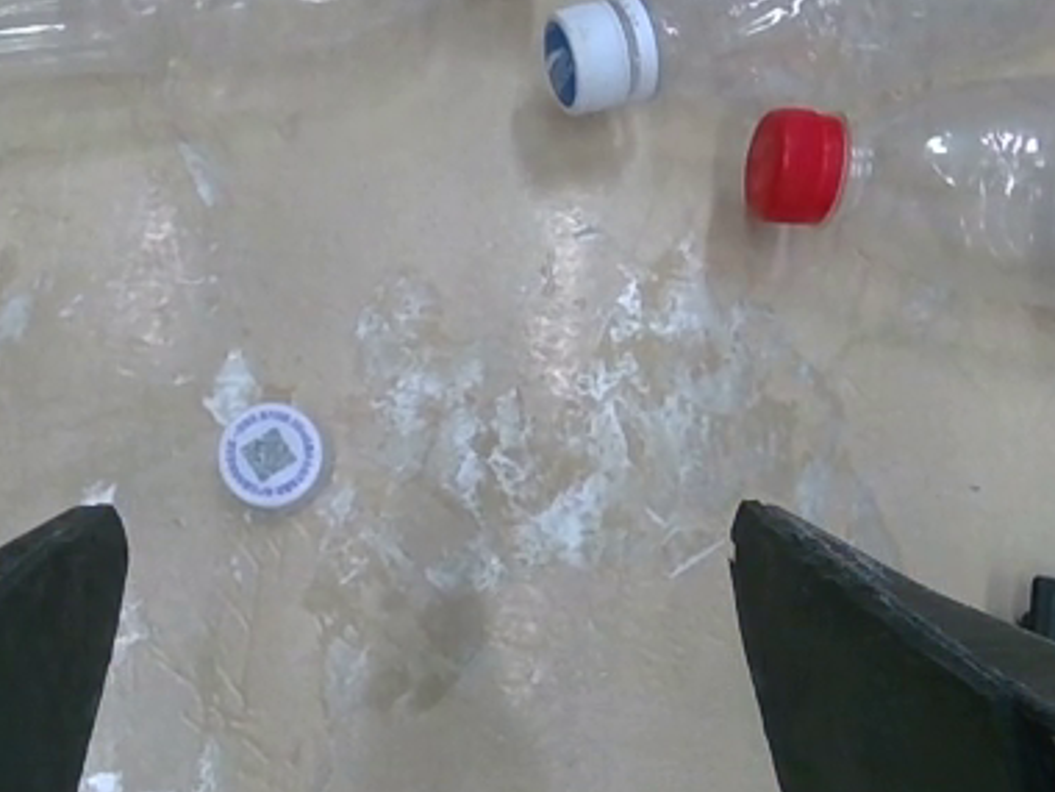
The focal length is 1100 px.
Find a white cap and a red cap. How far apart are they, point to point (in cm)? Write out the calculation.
White cap: at (601, 48), depth ≈ 29.9 cm
Red cap: at (792, 154), depth ≈ 29.6 cm
Gap across the image ≈ 5.9 cm
Depth gap = 29.9 - 29.6 = 0.3 cm
Straight-line distance = √(gap across the image² + depth gap²) = √(5.9² + 0.3²) = 5.9 cm
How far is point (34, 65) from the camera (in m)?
0.31
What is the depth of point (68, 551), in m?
0.13
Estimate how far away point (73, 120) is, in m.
0.33
